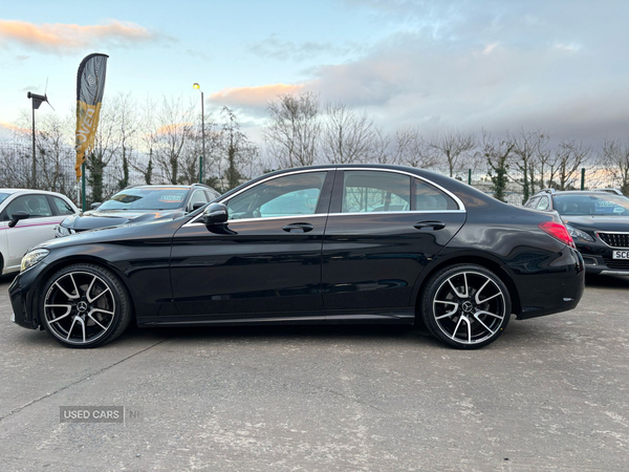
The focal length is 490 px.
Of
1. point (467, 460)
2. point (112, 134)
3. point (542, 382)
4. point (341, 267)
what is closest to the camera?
point (467, 460)

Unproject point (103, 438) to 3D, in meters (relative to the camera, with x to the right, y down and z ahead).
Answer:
(-1.17, 1.12, 2.72)

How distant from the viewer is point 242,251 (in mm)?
4301

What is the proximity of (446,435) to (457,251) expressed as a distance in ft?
6.26

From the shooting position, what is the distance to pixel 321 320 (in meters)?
4.36

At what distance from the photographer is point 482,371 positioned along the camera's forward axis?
12.3 feet

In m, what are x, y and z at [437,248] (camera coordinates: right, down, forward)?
(1.07, 0.10, 4.28)

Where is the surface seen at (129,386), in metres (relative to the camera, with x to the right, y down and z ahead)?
(-1.30, 1.06, 3.45)

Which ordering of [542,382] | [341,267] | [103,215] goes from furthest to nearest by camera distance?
[103,215] > [341,267] > [542,382]

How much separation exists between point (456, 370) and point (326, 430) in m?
1.43

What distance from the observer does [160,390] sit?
3.38 metres

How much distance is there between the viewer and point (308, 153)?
2256 centimetres

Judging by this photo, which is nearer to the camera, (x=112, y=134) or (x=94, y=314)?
(x=94, y=314)

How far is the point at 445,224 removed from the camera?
4.33 m

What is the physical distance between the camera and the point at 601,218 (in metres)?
8.00

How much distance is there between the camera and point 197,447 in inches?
103

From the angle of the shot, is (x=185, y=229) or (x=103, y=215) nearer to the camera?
(x=185, y=229)

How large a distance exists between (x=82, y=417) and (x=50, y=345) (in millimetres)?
1831

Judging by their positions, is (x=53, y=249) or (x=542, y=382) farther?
(x=53, y=249)

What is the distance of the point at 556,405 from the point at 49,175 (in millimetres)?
23115

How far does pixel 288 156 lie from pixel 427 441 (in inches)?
824

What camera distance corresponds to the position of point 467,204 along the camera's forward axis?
4430 millimetres

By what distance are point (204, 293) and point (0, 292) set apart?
475 cm
